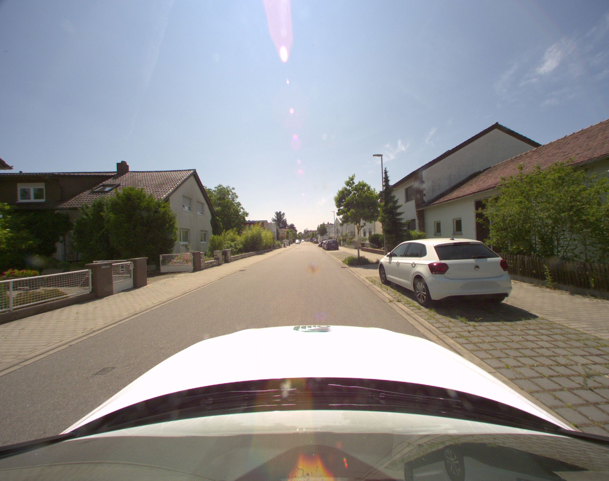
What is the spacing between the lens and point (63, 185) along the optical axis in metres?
15.8

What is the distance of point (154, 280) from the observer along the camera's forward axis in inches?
393

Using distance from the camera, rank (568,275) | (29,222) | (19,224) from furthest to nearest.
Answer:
(29,222)
(19,224)
(568,275)

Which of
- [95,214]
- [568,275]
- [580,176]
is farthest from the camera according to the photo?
[95,214]

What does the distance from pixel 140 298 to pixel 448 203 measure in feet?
55.1

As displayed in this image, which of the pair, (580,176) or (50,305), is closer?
(50,305)

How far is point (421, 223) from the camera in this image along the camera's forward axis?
58.7 ft

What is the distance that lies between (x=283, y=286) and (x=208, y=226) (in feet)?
66.0

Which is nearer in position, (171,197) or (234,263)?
(234,263)

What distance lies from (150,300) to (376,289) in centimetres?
649

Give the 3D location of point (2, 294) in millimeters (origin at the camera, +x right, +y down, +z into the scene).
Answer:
(-7392, 1315, 5506)

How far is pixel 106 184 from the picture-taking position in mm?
18453

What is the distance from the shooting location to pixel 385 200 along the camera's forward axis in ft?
57.1

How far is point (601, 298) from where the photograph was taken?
471 cm

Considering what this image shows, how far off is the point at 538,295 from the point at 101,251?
727 inches

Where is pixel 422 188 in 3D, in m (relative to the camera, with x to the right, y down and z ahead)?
(8.99, -3.98, 18.00)

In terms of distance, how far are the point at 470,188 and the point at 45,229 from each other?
26780 millimetres

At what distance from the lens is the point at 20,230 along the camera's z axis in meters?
14.0

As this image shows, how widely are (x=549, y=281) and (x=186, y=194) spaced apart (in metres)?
22.7

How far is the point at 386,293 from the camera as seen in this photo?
243 inches

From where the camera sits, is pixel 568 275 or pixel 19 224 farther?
pixel 19 224

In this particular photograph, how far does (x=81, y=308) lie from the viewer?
580 centimetres

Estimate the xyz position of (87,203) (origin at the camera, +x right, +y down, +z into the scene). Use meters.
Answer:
(-14.94, -2.40, 15.38)
